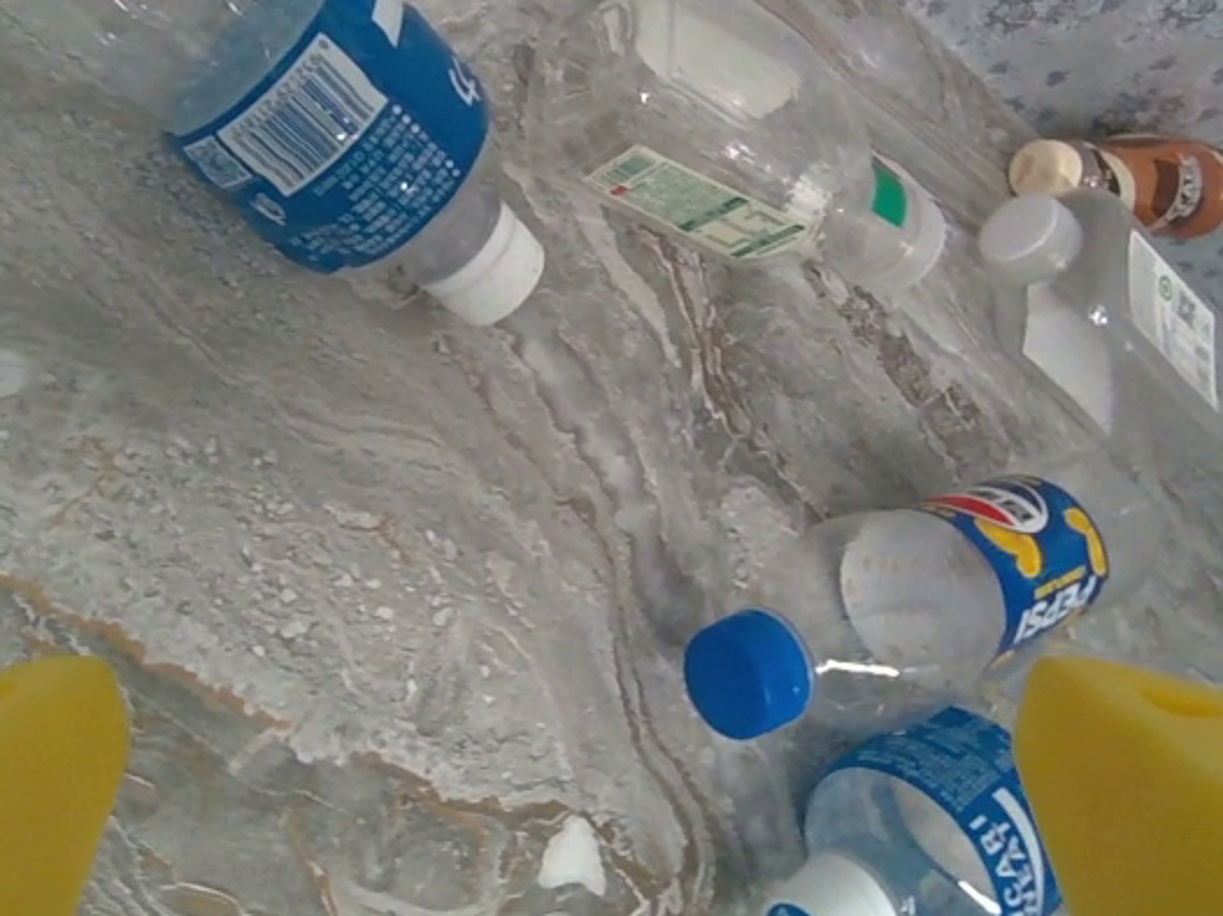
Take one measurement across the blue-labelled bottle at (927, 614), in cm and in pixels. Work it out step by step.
Physical size ~ 5.6 cm
Edge pixels: (899, 511), (951, 702)
Size in pixels = sqrt((951 - 899)**2 + (702 - 511)**2) = 198 px
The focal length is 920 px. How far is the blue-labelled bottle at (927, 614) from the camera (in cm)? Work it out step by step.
Distance = focal length * physical size / size in pixels = 920 * 5.6 / 198 = 26.0 cm
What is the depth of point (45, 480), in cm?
18.4
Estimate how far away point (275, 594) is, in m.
0.21
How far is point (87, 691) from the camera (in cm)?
8.8
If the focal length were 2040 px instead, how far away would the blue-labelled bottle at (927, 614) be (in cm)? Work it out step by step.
Distance = focal length * physical size / size in pixels = 2040 * 5.6 / 198 = 57.7 cm
